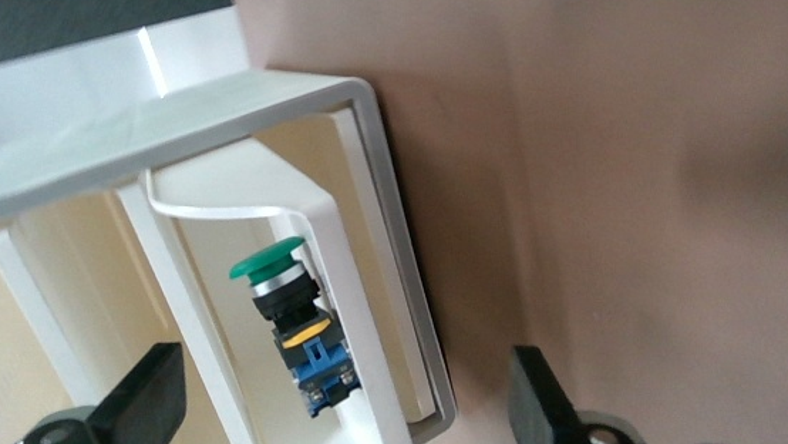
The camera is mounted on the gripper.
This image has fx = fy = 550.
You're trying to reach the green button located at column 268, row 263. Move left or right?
left

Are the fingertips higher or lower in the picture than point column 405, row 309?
lower

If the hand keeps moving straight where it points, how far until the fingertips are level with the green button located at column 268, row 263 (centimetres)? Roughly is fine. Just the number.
11

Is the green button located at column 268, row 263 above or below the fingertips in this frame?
above

